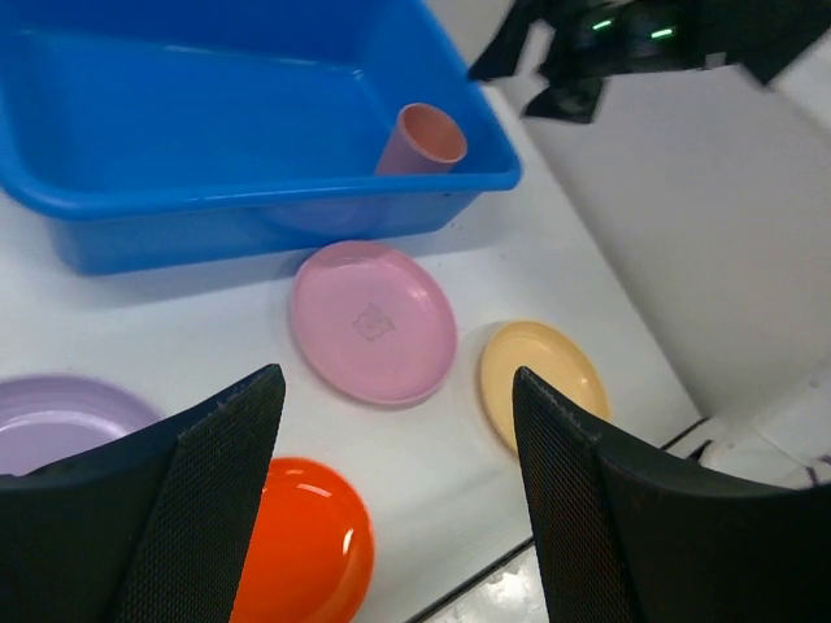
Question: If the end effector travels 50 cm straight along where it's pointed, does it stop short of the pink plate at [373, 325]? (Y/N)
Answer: N

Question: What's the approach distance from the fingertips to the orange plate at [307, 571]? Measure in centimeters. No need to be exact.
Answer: ~2 cm

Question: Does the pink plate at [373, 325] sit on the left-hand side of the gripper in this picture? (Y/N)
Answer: Y

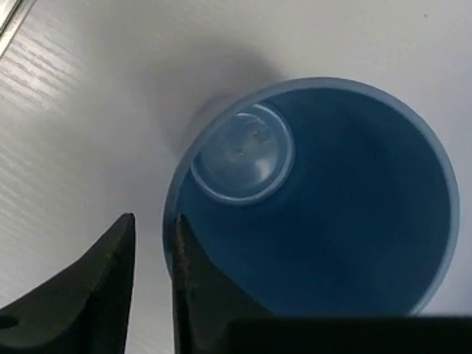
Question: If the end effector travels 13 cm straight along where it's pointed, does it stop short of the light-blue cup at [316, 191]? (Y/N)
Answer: N

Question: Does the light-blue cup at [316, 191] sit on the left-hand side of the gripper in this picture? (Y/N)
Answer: N

